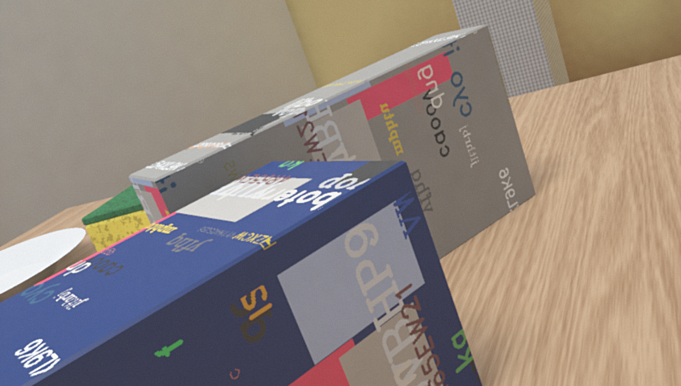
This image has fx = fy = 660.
Comparing pixel (391, 158) with pixel (46, 363), the object at greater depth is pixel (391, 158).
Comparing pixel (466, 229) with pixel (173, 223), the object at greater depth is pixel (466, 229).
Comparing pixel (132, 28) with pixel (662, 293), the object at greater depth is pixel (132, 28).
